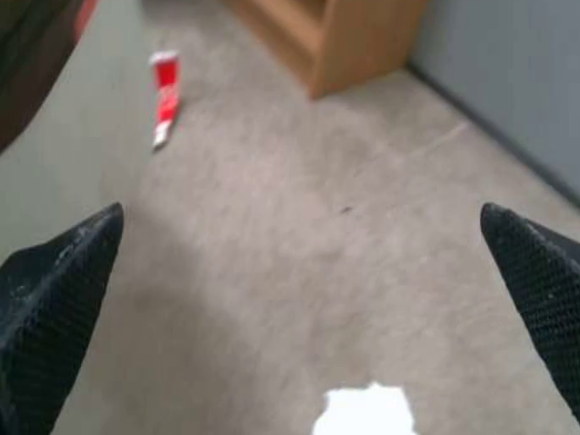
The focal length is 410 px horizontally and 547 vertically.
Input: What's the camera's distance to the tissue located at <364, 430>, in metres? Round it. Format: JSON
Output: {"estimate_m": 0.41}
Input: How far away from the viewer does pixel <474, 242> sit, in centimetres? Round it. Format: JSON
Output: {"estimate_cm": 66}
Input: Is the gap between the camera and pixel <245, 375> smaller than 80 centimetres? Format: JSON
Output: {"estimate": true}
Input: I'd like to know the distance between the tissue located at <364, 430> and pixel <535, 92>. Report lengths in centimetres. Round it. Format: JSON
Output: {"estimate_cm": 65}
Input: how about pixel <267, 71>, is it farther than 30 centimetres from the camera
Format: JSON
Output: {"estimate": true}
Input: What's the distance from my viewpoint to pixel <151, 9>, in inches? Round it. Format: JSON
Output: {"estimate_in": 33}
